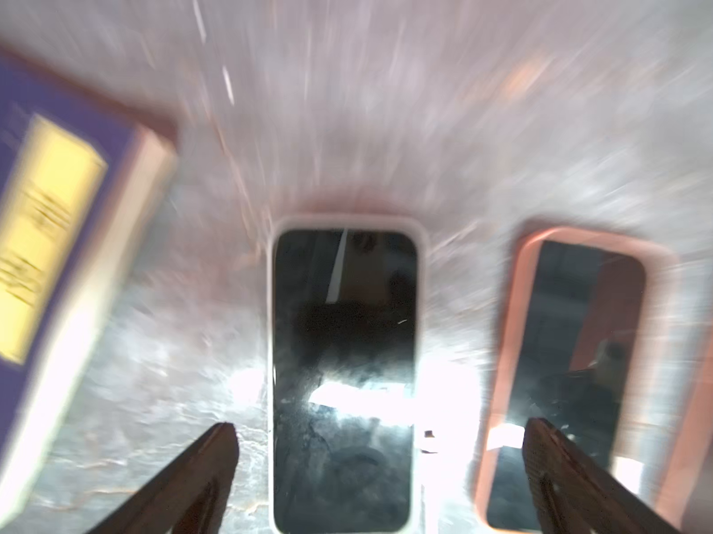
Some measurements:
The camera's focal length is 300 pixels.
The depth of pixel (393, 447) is 156mm.
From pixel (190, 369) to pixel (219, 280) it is 44mm.
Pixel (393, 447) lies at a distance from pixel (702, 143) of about 224mm.
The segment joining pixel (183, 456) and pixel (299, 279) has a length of 79mm.
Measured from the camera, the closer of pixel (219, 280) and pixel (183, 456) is pixel (183, 456).
